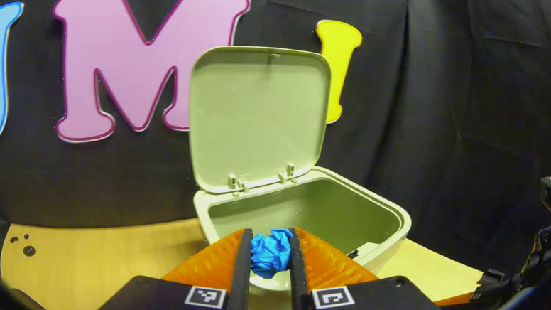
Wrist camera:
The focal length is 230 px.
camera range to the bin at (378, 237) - 253 mm
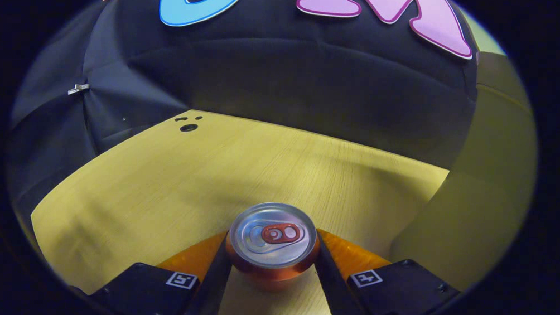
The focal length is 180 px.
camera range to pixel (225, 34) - 302 mm
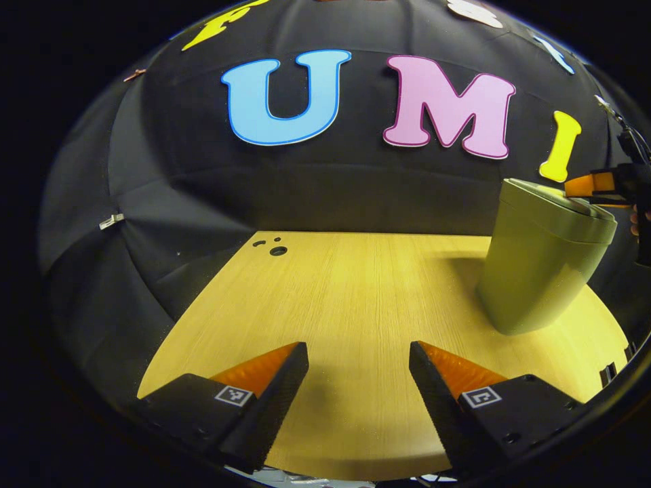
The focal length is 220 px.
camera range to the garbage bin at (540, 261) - 185 mm
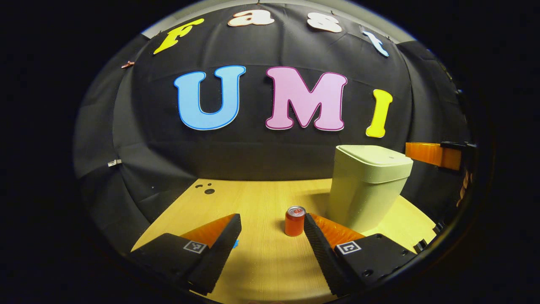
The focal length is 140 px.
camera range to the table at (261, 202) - 533 mm
